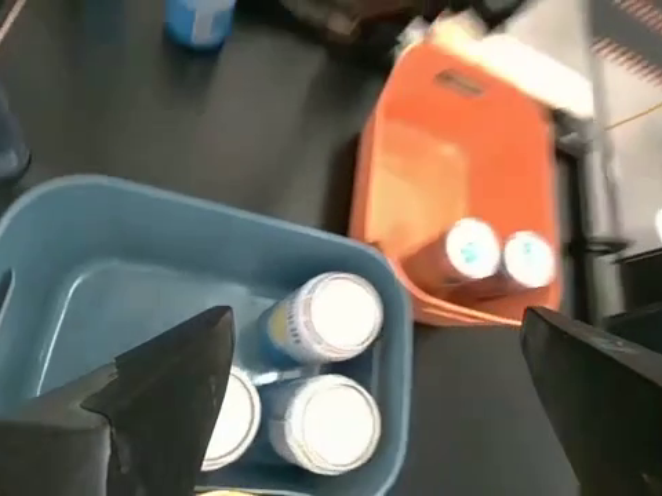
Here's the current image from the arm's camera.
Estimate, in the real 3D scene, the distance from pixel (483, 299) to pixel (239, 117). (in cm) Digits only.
31.6

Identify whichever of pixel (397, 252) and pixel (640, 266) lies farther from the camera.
pixel (640, 266)

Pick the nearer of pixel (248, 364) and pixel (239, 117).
pixel (248, 364)

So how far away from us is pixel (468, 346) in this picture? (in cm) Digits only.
50.6

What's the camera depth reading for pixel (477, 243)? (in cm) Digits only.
37.4

